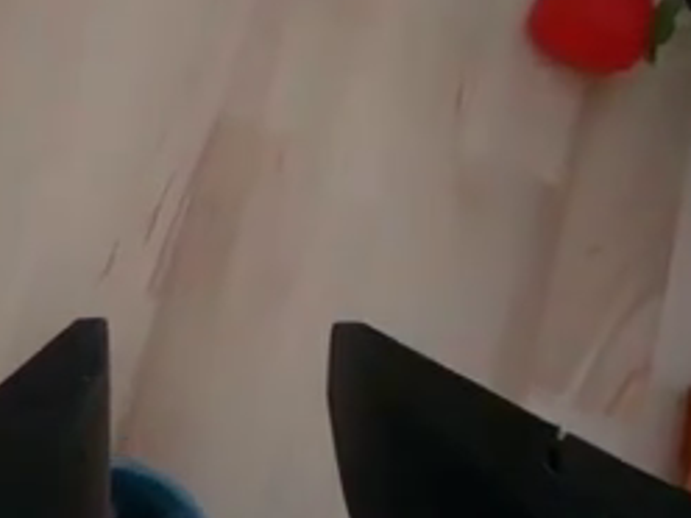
Determine whether point (137, 165) or point (508, 118) is closer to the camera.

That's point (137, 165).

What's the distance from my viewpoint to point (243, 388)? (Unit: cm) Round it.

Close to 32 cm.

Depth estimate for point (37, 148), please. (Unit: cm) Round it.

About 30 cm.

Give me the depth of point (380, 6). (Unit: cm) Round it.

Its depth is about 36 cm.

distance from point (243, 388) to point (137, 165)? (Unit: cm) Round it.

It's about 9 cm.

the depth at point (491, 226)? (Unit: cm) Round it.

Around 36 cm.

Determine whether point (580, 410) is positioned at a distance of less than 10 cm from the camera. Return a boolean.

false

